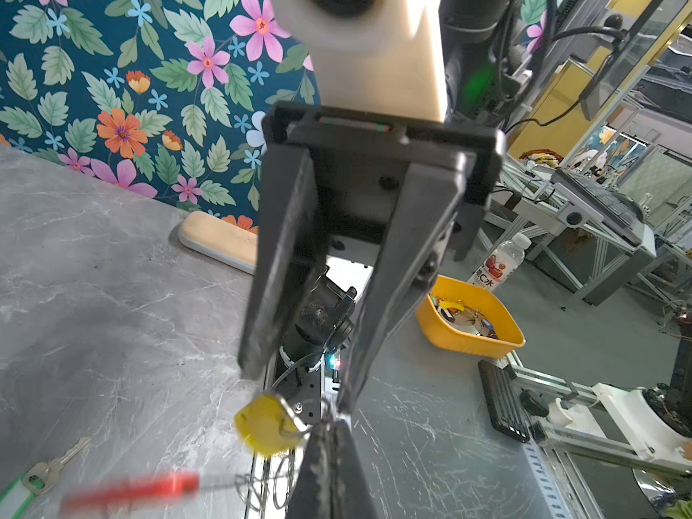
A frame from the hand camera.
What's the spatial distance between the spot at pixel (204, 42) and the spot at pixel (594, 422)? I need it in millimetres. -> about 1050 mm
What's the spatial distance between the spot at pixel (583, 453) and the spot at pixel (141, 280)? I need it in millimetres. -> about 833 mm
What's the spatial distance between the spot at pixel (387, 510) and the spot at pixel (166, 321)? I need it in millimetres. -> about 368 mm
Please compare the spot at pixel (387, 510) and the spot at pixel (204, 42) and say which is nearer to the camera. -> the spot at pixel (387, 510)
